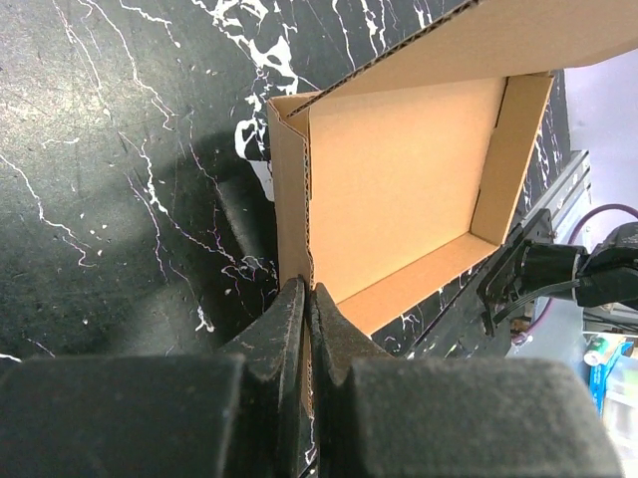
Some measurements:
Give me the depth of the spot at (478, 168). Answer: 11.1 in
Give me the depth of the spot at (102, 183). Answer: 6.4 in
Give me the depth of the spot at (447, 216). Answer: 11.0 in
